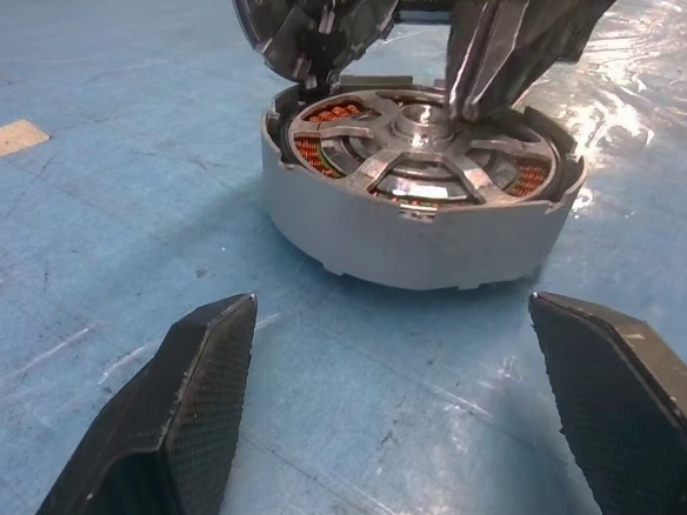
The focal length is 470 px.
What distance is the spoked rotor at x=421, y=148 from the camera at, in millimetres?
Around 131 mm.
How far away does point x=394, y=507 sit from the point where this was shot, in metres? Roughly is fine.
Maybe 0.09 m.
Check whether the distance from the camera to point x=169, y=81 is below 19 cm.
no
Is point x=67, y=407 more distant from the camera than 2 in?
yes
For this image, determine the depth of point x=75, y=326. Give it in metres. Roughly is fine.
Looks like 0.12 m.
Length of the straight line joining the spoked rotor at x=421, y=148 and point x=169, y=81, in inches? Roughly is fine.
It comes to 7 in.
